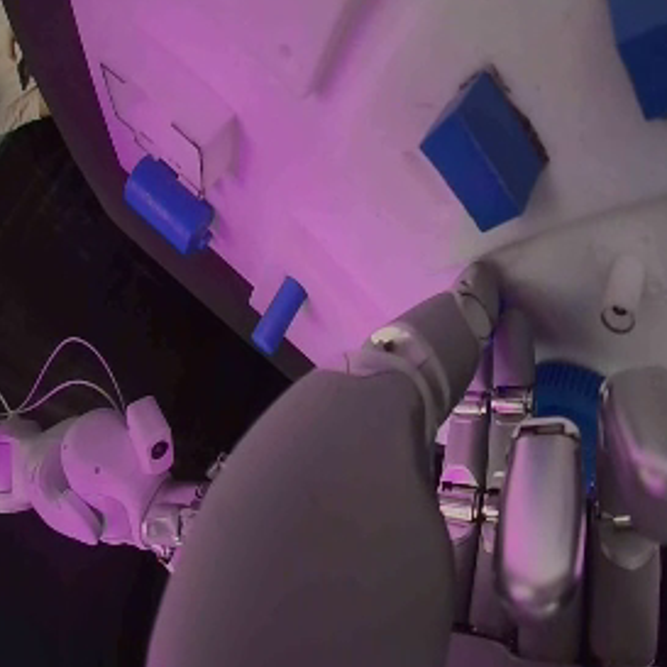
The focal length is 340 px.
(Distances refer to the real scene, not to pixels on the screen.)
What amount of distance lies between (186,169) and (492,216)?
150mm

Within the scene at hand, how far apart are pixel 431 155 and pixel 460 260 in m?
0.052

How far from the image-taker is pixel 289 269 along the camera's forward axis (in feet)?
0.694

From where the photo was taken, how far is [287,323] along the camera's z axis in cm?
19.8

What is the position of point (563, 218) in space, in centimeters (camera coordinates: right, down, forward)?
(5.4, -2.6, 6.8)

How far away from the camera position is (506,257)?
9.9 centimetres

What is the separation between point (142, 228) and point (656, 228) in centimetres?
62.3

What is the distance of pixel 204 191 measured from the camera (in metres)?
0.166

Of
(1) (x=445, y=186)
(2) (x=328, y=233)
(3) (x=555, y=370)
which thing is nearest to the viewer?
(1) (x=445, y=186)

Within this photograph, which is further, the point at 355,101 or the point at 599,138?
the point at 355,101

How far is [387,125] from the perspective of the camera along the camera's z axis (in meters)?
0.089

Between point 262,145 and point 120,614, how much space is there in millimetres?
1163

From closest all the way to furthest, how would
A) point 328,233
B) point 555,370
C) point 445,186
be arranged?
1. point 445,186
2. point 555,370
3. point 328,233

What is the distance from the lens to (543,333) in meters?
0.111

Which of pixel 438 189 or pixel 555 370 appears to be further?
pixel 555 370

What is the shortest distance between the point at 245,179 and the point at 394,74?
0.383ft

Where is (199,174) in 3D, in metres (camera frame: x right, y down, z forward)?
(-0.064, -0.061, 0.151)

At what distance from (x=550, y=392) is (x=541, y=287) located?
4.1cm

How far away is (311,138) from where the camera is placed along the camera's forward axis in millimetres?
122

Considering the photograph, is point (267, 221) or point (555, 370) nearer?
point (555, 370)

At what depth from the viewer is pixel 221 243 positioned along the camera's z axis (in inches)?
10.69

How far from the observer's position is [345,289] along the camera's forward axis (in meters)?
0.186

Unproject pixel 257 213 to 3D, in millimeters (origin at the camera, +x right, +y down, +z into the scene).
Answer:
(-45, -57, 197)
